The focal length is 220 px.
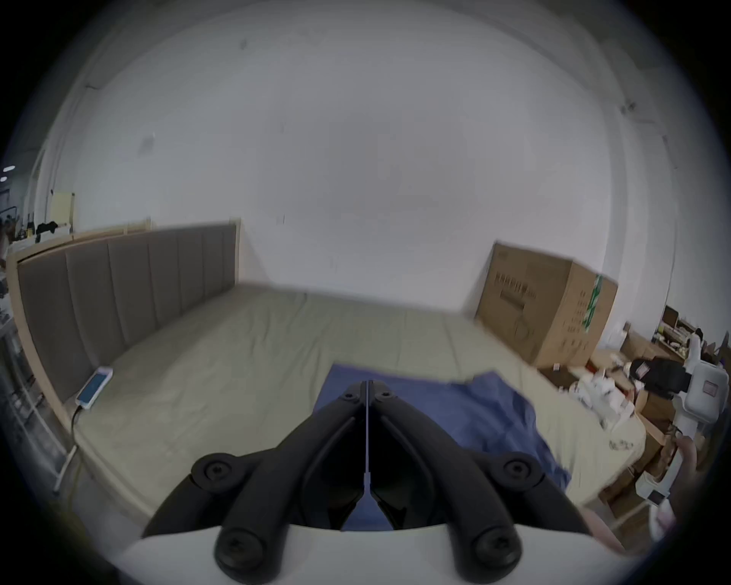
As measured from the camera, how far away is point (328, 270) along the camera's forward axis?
47.18 inches

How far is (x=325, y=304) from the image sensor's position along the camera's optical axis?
3.553 feet

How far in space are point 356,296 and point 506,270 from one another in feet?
2.858

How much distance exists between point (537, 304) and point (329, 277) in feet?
3.524

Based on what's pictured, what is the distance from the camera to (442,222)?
3.715 ft

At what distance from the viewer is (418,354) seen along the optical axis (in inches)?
29.48

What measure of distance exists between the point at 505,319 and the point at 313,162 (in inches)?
52.40

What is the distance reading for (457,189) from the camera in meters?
1.074

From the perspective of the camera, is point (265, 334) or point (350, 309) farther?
point (350, 309)

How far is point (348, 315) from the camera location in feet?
3.258

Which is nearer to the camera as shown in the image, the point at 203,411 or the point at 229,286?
the point at 203,411

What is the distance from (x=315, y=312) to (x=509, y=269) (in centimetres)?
103.5

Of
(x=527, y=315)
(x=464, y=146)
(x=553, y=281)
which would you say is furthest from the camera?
(x=464, y=146)

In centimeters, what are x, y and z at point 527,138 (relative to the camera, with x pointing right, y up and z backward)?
(110.5, 105.5, -94.1)

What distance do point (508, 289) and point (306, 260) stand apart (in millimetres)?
1123

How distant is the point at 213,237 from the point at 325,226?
587 mm

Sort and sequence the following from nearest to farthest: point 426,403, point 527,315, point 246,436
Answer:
1. point 246,436
2. point 426,403
3. point 527,315

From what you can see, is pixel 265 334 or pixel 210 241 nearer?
pixel 265 334

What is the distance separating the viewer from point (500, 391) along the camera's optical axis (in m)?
0.542

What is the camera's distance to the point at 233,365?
0.517 m

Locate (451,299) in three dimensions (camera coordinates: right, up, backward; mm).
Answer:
(531, -40, -1271)

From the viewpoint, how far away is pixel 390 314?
43.39 inches

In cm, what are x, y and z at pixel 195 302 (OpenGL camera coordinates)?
(-74.8, -4.2, -76.4)
